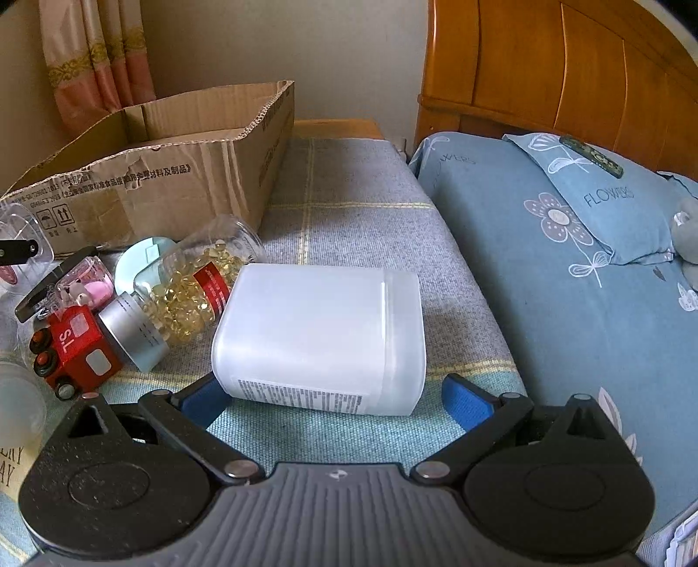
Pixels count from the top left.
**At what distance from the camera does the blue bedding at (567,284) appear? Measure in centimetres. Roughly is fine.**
36

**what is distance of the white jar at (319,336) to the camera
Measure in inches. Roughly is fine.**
5

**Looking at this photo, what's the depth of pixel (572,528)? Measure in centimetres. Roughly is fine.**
3

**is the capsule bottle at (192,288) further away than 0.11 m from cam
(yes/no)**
yes

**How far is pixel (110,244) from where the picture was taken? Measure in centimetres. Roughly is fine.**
21

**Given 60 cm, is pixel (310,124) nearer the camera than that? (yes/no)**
yes

